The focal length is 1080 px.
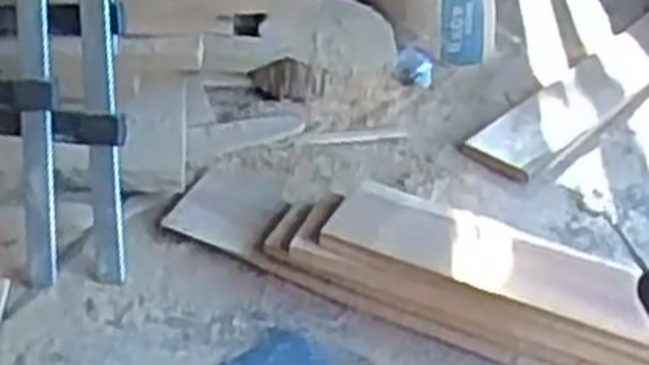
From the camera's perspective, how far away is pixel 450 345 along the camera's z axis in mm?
1030

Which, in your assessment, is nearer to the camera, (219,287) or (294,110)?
(219,287)

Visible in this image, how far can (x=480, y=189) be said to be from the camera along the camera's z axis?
1.20 m

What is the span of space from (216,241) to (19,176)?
0.665 ft

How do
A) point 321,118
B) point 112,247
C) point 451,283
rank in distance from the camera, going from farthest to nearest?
point 321,118, point 112,247, point 451,283

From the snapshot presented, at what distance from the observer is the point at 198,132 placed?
48.08 inches

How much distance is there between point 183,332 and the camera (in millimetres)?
1037

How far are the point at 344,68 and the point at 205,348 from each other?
40.7 cm

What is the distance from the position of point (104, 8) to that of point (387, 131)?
0.38 m

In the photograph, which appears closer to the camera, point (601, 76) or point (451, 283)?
point (451, 283)

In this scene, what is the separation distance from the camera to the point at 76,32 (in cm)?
106.0

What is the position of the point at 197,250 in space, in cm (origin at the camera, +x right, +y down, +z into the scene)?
(-12.8, 6.9, 111.0)

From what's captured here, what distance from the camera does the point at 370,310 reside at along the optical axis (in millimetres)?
1048

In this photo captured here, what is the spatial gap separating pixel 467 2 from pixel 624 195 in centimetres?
31.6

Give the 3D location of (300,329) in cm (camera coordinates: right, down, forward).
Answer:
(-2.2, 13.9, 103.8)

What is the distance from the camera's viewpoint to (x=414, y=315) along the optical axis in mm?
1026

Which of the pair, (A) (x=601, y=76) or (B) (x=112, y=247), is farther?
(A) (x=601, y=76)

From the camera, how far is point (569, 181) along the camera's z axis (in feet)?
4.07

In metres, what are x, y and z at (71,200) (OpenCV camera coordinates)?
(-0.258, 0.018, 1.128)

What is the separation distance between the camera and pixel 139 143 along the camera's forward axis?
1164mm

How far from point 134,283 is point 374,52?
434 millimetres

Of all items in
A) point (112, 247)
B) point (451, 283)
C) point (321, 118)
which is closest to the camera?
point (451, 283)

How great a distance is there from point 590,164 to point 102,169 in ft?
1.85
